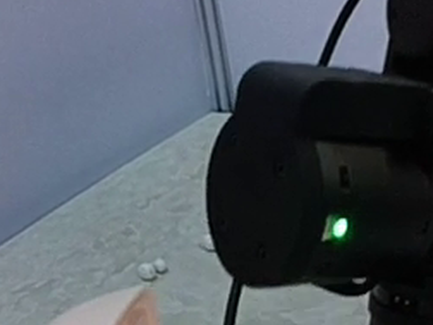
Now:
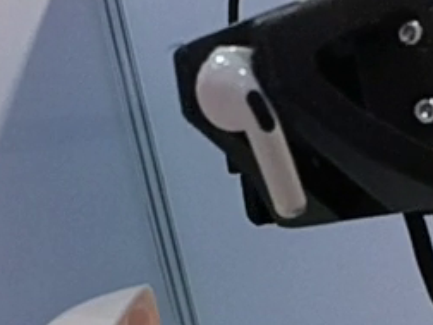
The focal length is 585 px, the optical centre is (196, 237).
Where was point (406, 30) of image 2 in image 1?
moved
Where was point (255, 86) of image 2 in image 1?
moved
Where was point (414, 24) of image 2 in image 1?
moved
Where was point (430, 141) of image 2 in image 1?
moved
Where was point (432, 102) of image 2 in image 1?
moved
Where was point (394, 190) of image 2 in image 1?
moved
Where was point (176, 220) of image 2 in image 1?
out of view
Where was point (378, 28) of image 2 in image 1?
moved
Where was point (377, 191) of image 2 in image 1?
moved
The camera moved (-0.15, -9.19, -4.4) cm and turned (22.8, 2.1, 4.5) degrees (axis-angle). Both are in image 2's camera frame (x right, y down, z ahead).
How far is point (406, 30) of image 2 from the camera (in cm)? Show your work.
Same point in image 1: it moved, so can't triangulate
Depth ≈ 14.0 cm
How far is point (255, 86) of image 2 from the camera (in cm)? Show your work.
Same point in image 1: it moved, so can't triangulate
Depth ≈ 11.0 cm
